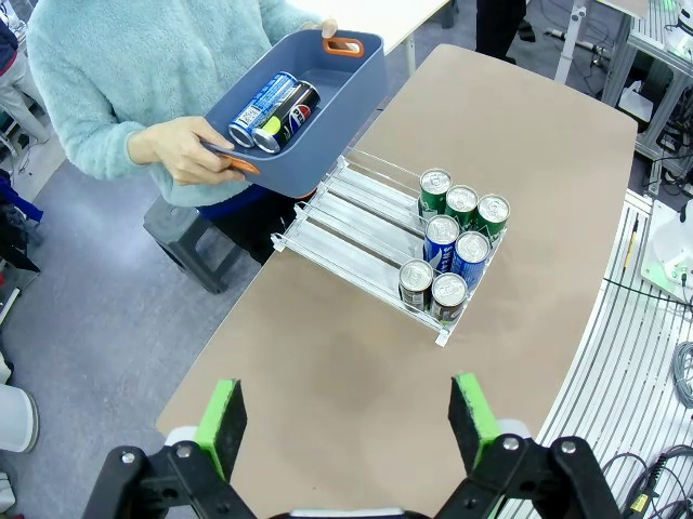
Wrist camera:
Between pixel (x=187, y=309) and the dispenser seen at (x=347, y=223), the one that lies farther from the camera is pixel (x=187, y=309).
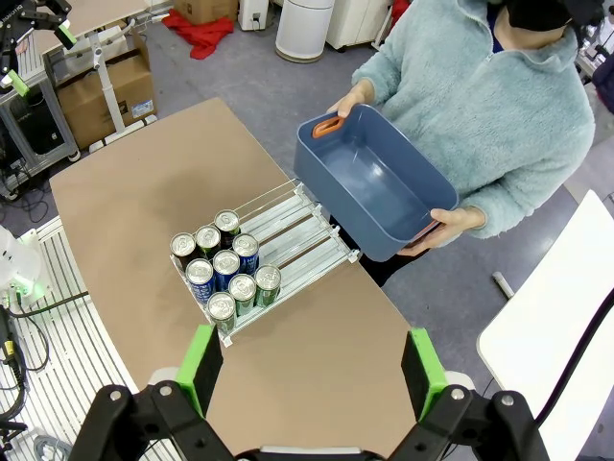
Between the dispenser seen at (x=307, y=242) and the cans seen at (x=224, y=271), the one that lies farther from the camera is the dispenser.
